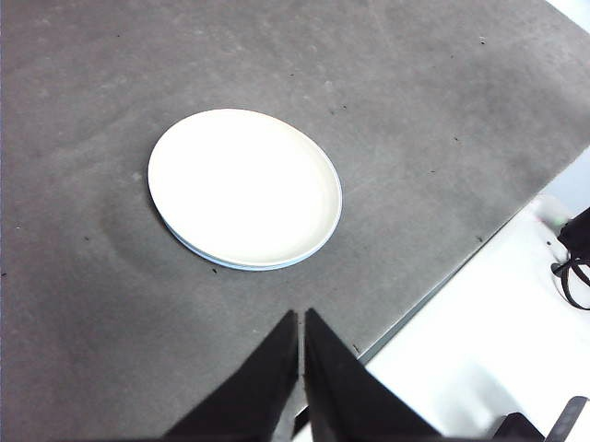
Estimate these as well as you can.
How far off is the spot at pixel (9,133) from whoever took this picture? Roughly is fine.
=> Its depth is about 44 centimeters.
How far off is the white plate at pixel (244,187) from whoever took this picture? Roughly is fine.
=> Its depth is about 47 centimeters.
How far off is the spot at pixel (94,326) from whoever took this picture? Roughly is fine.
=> Its depth is about 36 centimeters.
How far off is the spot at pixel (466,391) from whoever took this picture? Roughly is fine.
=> Its depth is about 41 centimeters.
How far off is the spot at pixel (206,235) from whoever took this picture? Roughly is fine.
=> Its depth is about 43 centimeters.
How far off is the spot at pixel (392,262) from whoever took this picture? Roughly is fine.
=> Its depth is about 47 centimeters.
